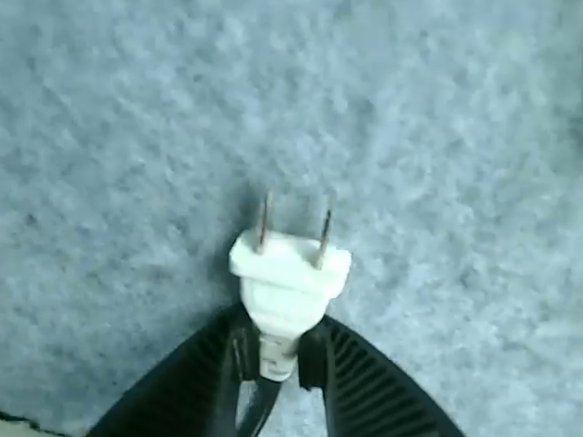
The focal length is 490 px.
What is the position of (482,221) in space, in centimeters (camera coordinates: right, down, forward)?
(3.8, 0.1, 9.6)

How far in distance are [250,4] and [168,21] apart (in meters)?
0.015

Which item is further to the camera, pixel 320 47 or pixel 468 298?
pixel 468 298

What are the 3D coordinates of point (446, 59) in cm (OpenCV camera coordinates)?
(2.6, -2.7, 8.1)

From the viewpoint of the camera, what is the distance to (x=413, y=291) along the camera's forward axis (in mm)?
108

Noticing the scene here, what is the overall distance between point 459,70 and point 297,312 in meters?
0.056

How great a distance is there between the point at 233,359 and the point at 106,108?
5.6 centimetres

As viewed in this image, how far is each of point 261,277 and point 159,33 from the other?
4.8cm

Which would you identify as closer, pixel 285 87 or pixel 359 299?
pixel 285 87

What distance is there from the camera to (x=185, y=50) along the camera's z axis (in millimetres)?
88

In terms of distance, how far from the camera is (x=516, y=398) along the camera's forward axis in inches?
4.72

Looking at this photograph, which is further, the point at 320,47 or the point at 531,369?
the point at 531,369

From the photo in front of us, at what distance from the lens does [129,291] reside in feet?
0.393

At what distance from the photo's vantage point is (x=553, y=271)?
0.327ft

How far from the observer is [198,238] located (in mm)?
109

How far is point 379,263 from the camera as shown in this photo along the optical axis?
0.345 feet

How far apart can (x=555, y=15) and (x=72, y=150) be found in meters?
0.091

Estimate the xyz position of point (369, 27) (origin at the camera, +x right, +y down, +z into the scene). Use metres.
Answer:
(0.013, -0.031, 0.081)

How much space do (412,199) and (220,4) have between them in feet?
0.163

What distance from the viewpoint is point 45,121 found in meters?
0.099

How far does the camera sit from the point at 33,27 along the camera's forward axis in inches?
3.52
